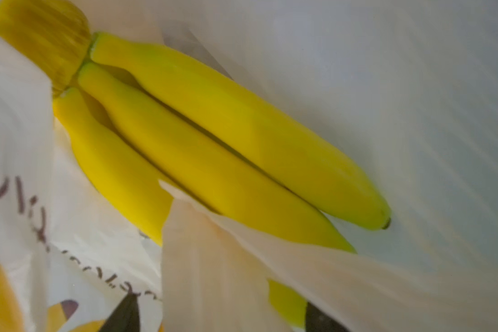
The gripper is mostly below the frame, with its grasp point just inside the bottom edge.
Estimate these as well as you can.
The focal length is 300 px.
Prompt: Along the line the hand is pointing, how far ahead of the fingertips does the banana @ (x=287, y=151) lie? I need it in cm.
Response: Around 8.1 cm

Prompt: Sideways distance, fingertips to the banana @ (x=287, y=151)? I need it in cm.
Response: Right: 3.3 cm

